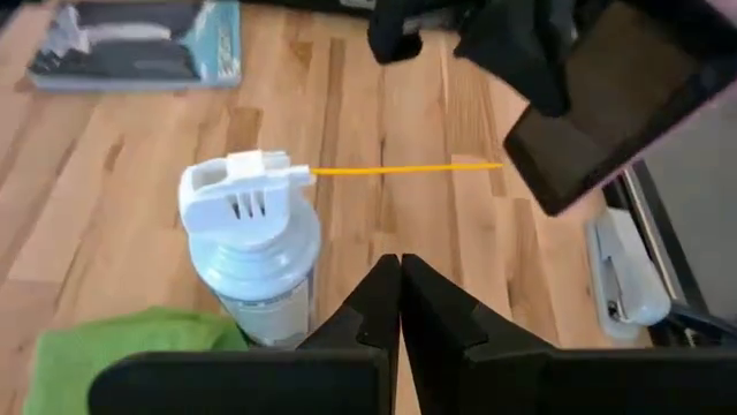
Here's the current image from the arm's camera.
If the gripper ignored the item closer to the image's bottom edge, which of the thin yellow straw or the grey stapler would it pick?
the thin yellow straw
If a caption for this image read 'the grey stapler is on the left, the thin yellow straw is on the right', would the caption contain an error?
yes
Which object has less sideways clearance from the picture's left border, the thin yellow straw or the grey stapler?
the thin yellow straw
